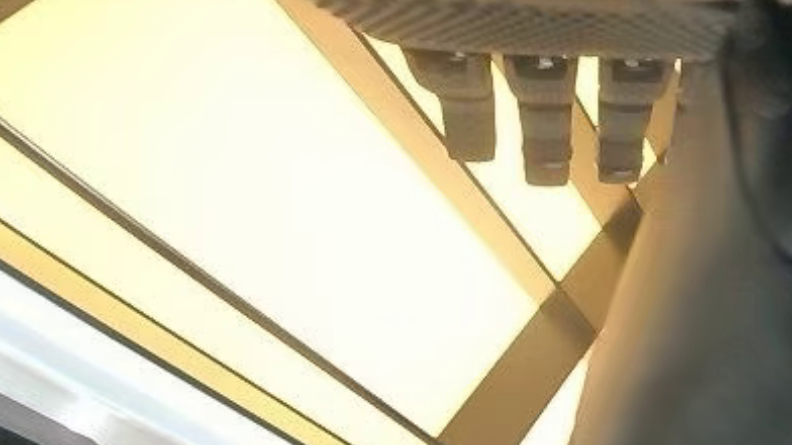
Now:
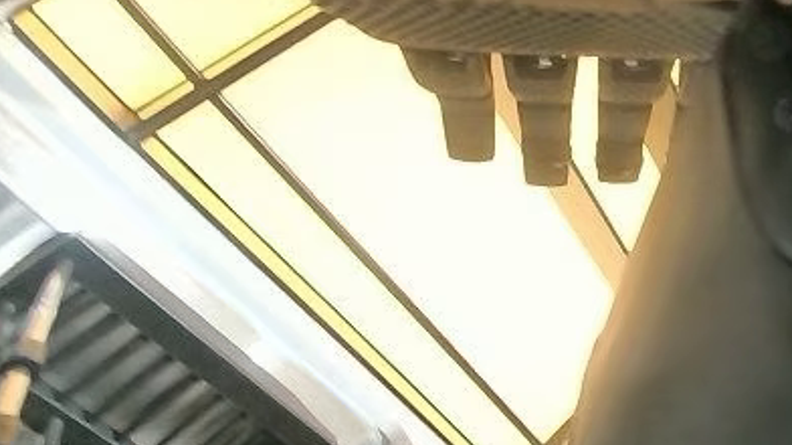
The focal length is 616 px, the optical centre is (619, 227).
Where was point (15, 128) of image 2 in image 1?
out of view
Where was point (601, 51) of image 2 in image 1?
on the gripper
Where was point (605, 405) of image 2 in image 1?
on the gripper
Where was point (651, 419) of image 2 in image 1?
on the gripper
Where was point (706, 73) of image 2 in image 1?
on the gripper
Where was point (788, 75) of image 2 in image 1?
on the gripper
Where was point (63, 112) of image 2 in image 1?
out of view
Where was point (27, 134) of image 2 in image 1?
out of view
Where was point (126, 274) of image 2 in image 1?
out of view
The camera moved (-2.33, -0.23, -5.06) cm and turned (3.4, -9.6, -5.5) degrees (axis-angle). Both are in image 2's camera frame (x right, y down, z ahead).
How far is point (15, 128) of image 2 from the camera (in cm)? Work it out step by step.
Same point in image 1: out of view, so can't triangulate
Depth ≈ 35.2 cm
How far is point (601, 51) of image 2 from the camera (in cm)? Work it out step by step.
Same point in image 1: it moves with the camera, so can't triangulate
Depth ≈ 7.1 cm
